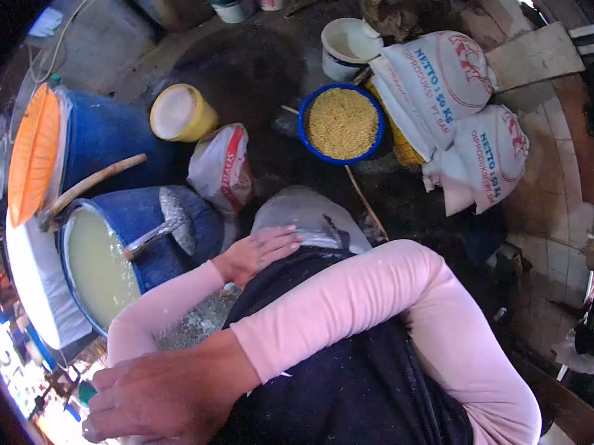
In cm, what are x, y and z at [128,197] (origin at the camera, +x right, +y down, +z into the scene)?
(-65.7, -10.0, 70.3)

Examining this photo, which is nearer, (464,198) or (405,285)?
(405,285)

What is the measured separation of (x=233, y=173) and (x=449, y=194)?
1149 mm

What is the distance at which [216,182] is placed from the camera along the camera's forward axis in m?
1.101

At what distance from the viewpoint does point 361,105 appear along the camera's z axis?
3.600 ft

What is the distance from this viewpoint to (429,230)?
4.570 ft

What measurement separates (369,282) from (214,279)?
1.051 feet

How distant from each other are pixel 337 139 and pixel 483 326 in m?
1.125

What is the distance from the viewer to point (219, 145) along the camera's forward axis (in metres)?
1.095

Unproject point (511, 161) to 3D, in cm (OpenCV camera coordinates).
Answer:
(96.9, -29.6, 66.5)

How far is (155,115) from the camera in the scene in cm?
90.8

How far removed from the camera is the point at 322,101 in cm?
112.1

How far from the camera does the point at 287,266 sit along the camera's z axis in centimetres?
35.1

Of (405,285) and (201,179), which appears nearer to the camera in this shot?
(405,285)

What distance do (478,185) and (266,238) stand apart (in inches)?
40.60

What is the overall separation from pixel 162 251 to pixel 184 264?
21.3 cm

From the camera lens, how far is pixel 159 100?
887 mm

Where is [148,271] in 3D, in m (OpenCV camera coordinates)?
(-0.462, 0.146, 0.582)

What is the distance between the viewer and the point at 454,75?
0.603 meters

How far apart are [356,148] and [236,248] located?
93.9 cm
